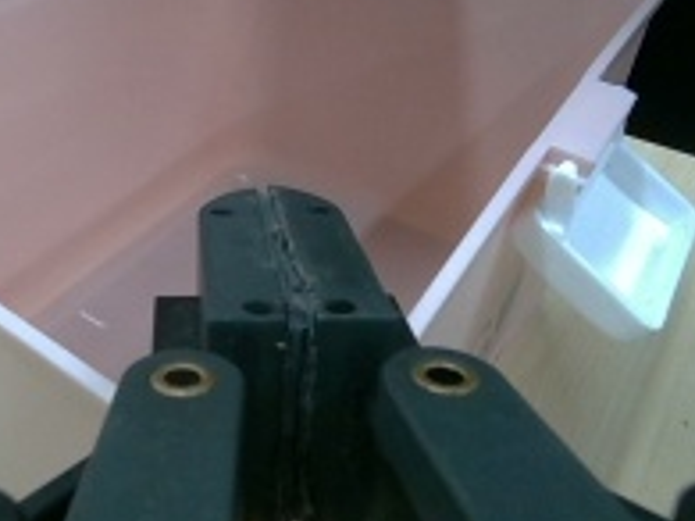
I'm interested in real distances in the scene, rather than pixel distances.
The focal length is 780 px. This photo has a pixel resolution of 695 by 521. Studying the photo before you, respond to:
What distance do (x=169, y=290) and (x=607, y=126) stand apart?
0.177 m

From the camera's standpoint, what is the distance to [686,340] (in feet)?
1.023

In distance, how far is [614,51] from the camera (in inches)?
7.38

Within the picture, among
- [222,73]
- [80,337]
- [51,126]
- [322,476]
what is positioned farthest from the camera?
[222,73]

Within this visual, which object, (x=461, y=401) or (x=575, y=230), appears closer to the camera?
(x=461, y=401)

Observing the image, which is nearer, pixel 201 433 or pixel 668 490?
pixel 201 433

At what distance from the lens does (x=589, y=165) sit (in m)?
0.154

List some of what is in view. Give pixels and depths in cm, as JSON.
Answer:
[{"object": "white latch", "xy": [618, 237], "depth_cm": 17.3}]

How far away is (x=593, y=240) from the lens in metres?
0.165

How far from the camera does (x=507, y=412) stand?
7.0cm

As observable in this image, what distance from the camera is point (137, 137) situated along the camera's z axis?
0.277m

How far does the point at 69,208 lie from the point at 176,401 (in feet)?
0.687

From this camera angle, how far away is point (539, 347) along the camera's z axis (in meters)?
0.300

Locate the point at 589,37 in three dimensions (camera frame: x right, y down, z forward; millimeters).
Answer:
(74, -70, 253)

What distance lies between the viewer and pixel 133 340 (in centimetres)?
26.8

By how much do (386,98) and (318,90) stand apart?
1.19 inches

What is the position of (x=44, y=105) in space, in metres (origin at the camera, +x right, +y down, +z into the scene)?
(-0.096, -0.049, 0.231)

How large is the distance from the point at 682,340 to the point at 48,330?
0.230 meters
